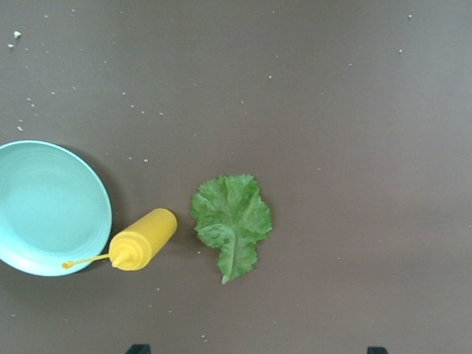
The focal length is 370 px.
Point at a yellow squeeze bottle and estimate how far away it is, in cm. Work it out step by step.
Pixel: (143, 237)
Edge pixels: (129, 225), (155, 252)
Size in the image = √((155 - 129)² + (252 - 225)²) = 37 px
Physical size ≈ 4.4 cm
Distance = focal length × physical size / size in the image = 370 × 4.4 / 37 = 44.0 cm
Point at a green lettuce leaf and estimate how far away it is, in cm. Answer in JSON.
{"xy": [230, 220], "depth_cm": 55.0}
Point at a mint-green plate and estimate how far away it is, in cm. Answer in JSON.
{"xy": [39, 206], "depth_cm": 53.9}
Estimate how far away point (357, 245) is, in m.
0.58
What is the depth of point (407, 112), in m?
0.53
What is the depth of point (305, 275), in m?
0.59
